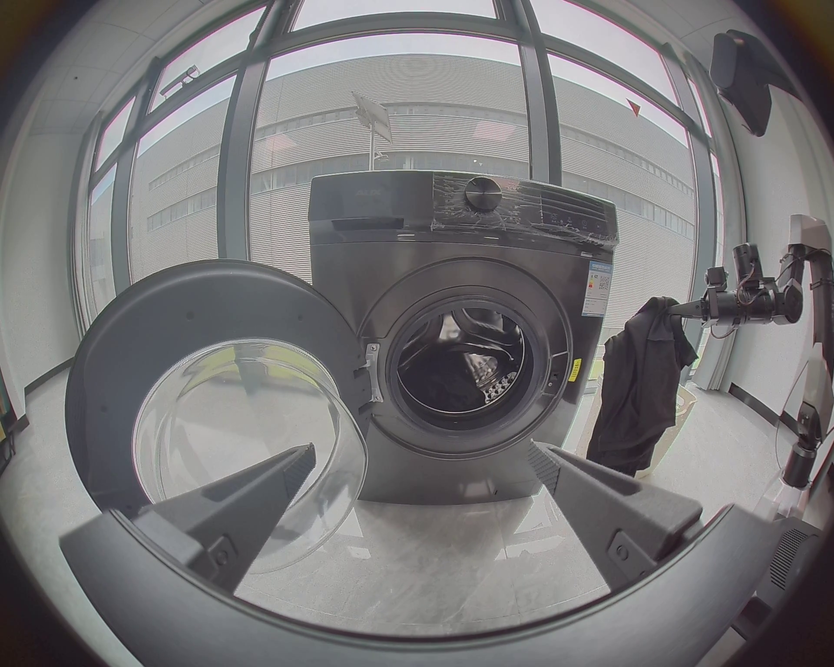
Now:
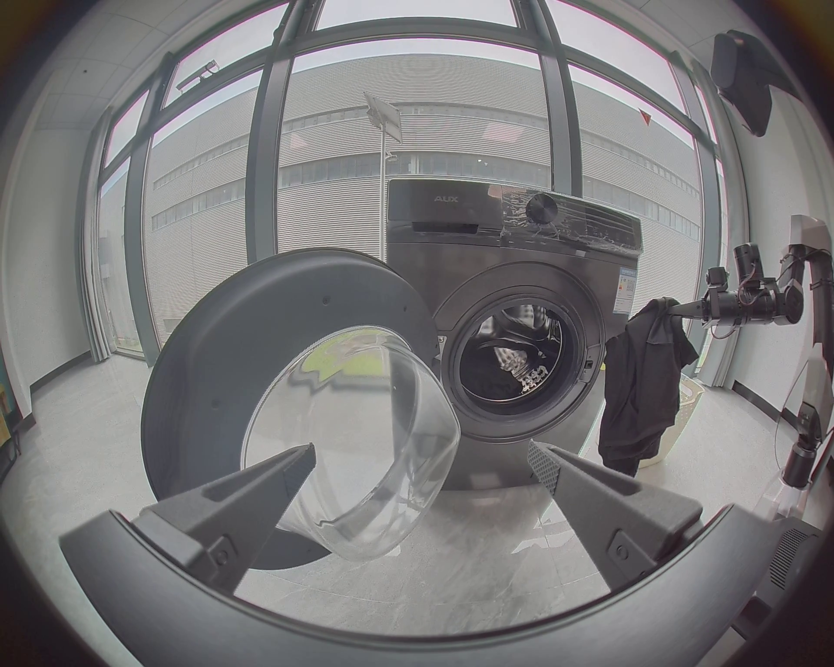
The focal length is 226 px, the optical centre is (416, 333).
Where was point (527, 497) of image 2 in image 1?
[492, 514]
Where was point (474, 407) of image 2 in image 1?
[418, 419]
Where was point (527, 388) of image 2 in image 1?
[487, 399]
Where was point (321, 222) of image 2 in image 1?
[290, 225]
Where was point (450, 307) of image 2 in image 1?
[380, 312]
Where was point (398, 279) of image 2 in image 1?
[291, 287]
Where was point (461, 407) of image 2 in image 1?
[404, 419]
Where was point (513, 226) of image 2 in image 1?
[445, 217]
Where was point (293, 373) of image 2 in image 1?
[168, 385]
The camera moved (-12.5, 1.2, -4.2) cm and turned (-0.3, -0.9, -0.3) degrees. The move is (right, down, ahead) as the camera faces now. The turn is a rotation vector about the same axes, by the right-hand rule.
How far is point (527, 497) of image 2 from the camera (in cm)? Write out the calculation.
In image 1: (492, 514)
Lens distortion: too large to triangulate
Estimated depth ≈ 58.6 cm
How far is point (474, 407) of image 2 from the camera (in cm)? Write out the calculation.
In image 1: (418, 419)
Lens distortion: small
With the camera's turn undone = (418, 419) rotated by (0.3, 0.9, 0.3) degrees = (421, 418)
Disparity in x = 421 − 474 = -53 px
Pixels from centre = 421 − 416 = 5 px
Depth = (focal length × move right − pixels from centre × move ahead) / disparity = (226 × (-12.5) − 5 × (-4.2)) / (-53) = (-2825 − (-21)) / (-53) = -2804 / (-53) = 52.9 cm
